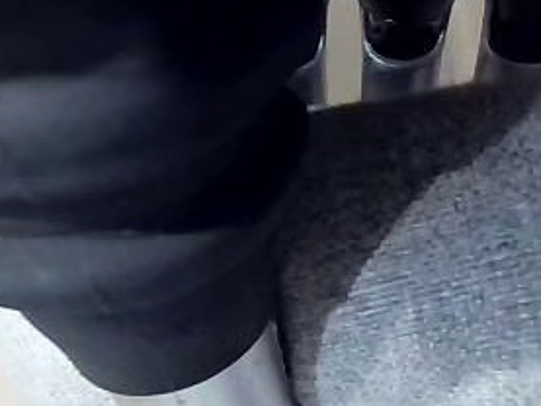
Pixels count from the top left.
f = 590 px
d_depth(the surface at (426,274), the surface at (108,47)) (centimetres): 2.7
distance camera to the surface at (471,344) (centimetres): 7.6
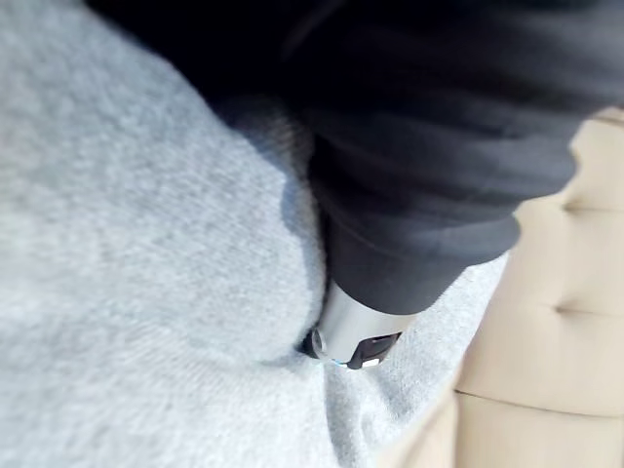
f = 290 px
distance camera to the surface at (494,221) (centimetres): 7.3
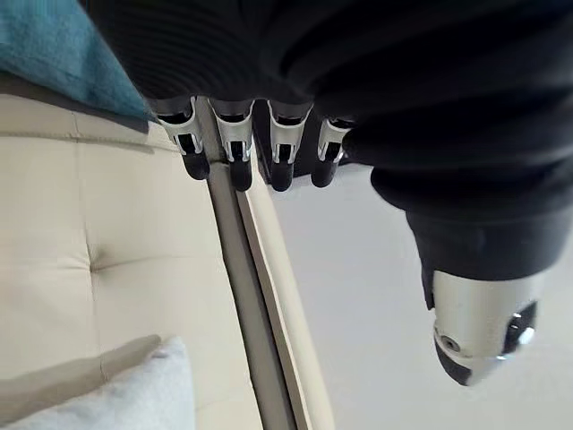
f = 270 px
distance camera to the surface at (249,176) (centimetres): 17.9
